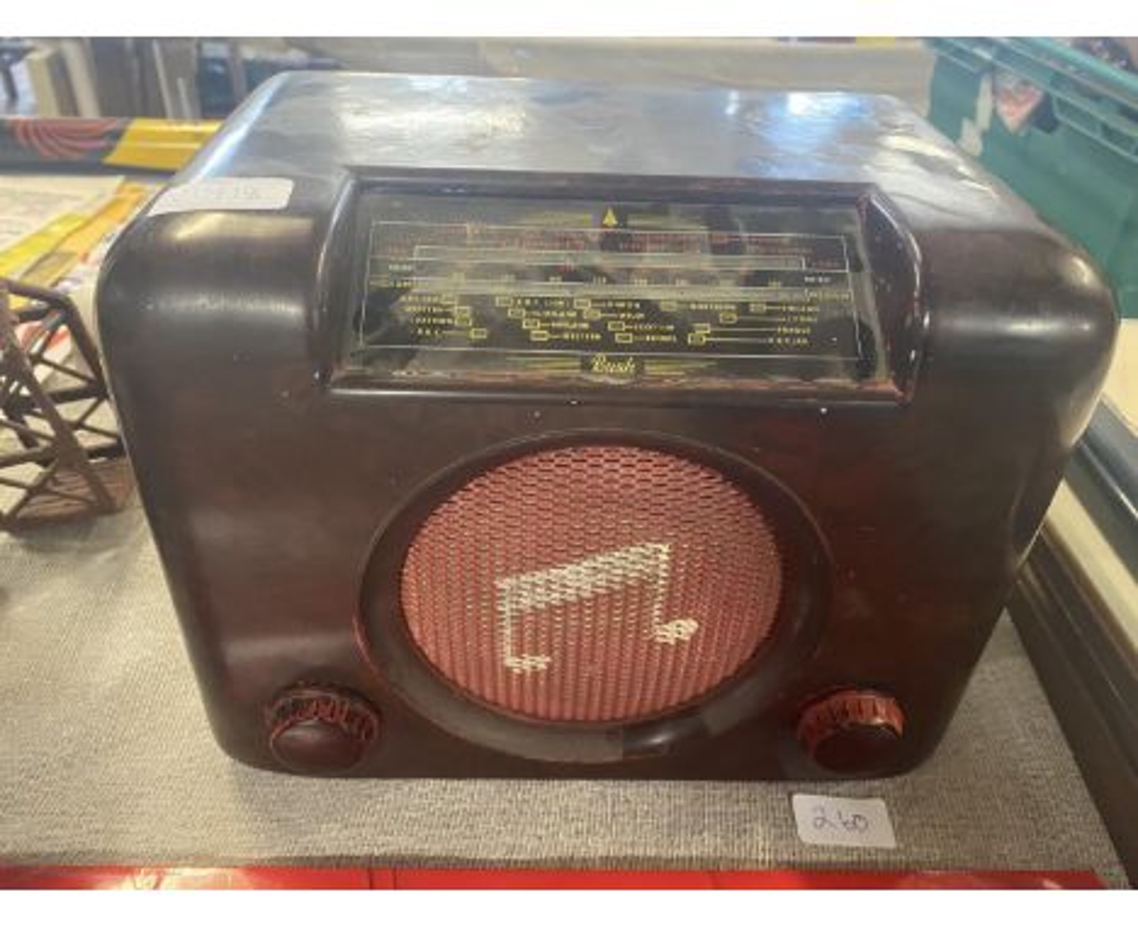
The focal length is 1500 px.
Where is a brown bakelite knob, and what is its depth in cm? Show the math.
Pixel: (319, 728)
Edges: (268, 728), (378, 728)
Apparent size = 378 − 268 = 110 px
True size ≈ 4.0 cm
Depth = focal length × true size / apparent size = 1500 × 4.0 / 110 = 54.5 cm
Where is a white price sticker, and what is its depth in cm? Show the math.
Pixel: (224, 195)
Edges: (154, 203), (290, 188)
Apparent size = √((290 − 154)² + (203 − 188)²) = 137 px
True size ≈ 4.4 cm
Depth = focal length × true size / apparent size = 1500 × 4.4 / 137 = 48.2 cm
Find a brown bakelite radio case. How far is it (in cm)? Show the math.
Pixel: (594, 424)
Edges: (127, 424), (1083, 424)
Apparent size = 1083 − 127 = 956 px
True size ≈ 32.0 cm
Depth = focal length × true size / apparent size = 1500 × 32.0 / 956 = 50.2 cm
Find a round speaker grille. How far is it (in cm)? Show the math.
Pixel: (592, 582)
Edges: (402, 597), (781, 567)
Apparent size = √((781 − 402)² + (597 − 567)²) = 380 px
True size ≈ 13.5 cm
Depth = focal length × true size / apparent size = 1500 × 13.5 / 380 = 53.3 cm
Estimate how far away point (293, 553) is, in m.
0.510
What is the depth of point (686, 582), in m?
0.533
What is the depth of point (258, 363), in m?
0.463
